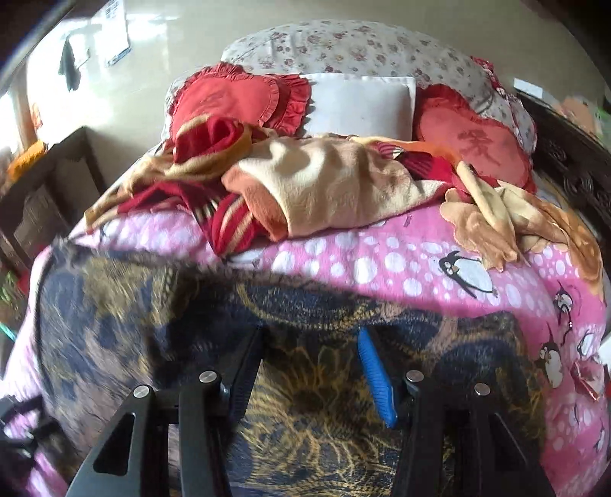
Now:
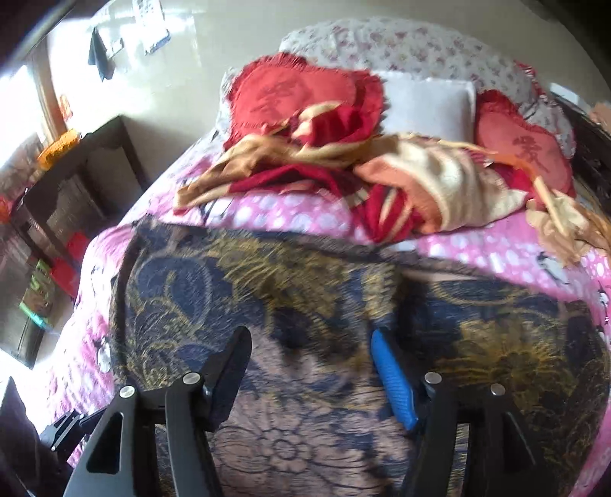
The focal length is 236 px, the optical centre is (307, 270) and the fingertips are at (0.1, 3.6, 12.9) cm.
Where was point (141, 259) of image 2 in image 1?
[50, 274]
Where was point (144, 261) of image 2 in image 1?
[51, 276]
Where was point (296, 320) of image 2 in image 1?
[111, 324]
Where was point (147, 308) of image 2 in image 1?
[49, 314]
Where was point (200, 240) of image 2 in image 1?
[83, 258]
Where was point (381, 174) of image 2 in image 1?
[235, 182]
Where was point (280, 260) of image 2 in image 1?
[113, 271]
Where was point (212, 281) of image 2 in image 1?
[78, 292]
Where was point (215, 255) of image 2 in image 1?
[85, 270]
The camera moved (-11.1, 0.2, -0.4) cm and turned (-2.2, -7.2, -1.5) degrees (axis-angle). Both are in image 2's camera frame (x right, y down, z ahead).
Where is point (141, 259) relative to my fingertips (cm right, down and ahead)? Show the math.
Same point in image 1: (50, 274)
Lens distortion: too large to triangulate
Estimated depth ≈ 17.2 cm
Right of the camera ≈ -14.8 cm
Down from the camera ≈ -1.0 cm
From the fingertips = (right, down, depth) - fingertips = (-14.8, -1.0, 17.2) - (0.1, 3.6, 12.9) = (-14.9, -4.6, 4.3) cm
Is that point where the fingertips would close? no
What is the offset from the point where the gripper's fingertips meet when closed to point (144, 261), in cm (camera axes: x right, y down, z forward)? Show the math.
Same point in image 1: (51, 276)
Lens distortion: too large to triangulate
Estimated depth ≈ 17.1 cm
Right of the camera ≈ -14.3 cm
Down from the camera ≈ -0.8 cm
From the fingertips = (right, down, depth) - fingertips = (-14.3, -0.8, 17.1) - (0.1, 3.6, 12.9) = (-14.4, -4.4, 4.2) cm
Is that point where the fingertips would close? no
